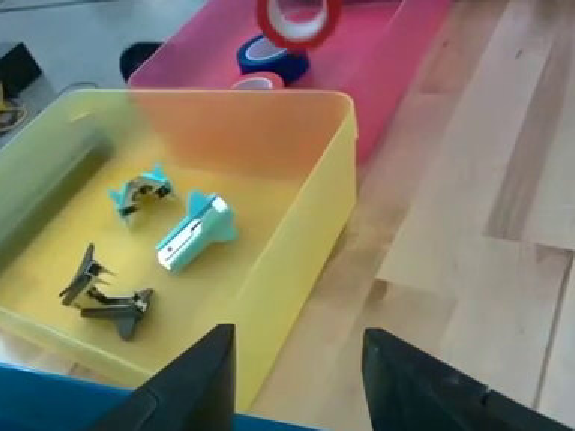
How far is the yellow bin located at (255, 146) from where the fingertips are?
Roughly 0.238m.
Vertical misalignment, gripper frame, to the red tape roll located at (296, 35): how much and which way?
0.093m up.
Would the red tape roll located at (296, 35) remain out ahead of the end effector after it moves 0.2m forward? (yes/no)
Yes.
